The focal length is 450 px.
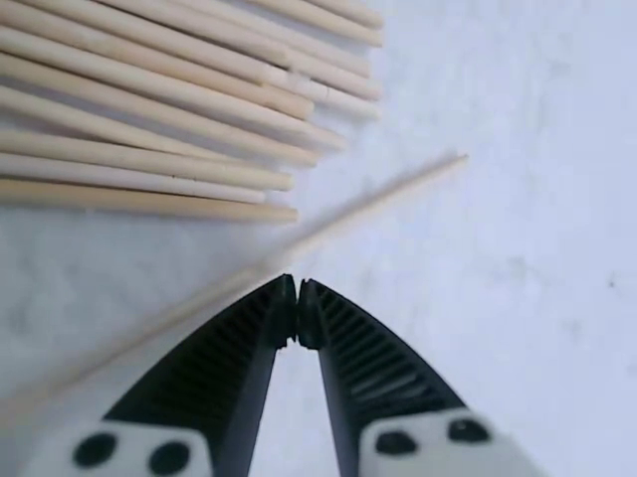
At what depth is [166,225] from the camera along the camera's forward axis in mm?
158

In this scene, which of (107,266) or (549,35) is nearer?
(107,266)

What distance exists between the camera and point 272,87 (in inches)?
6.66

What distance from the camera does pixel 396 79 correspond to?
19.2 cm

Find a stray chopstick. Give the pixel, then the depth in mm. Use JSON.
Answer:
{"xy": [398, 194], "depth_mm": 189}

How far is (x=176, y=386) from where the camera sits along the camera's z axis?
9.4cm

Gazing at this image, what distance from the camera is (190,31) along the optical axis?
0.16 metres

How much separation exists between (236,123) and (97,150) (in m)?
0.05

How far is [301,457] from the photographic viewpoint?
175 millimetres

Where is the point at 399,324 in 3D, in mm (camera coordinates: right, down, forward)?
(36, 39, 188)

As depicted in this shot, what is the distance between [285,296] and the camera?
0.420 feet

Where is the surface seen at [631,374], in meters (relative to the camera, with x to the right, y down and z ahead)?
(0.166, 0.074, 0.235)

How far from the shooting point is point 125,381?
0.498ft

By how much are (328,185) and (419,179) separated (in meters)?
0.04

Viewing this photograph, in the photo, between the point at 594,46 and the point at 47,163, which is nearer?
the point at 47,163

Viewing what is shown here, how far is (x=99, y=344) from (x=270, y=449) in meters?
0.07

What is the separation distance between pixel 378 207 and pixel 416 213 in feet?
0.06

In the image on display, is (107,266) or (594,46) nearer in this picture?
(107,266)
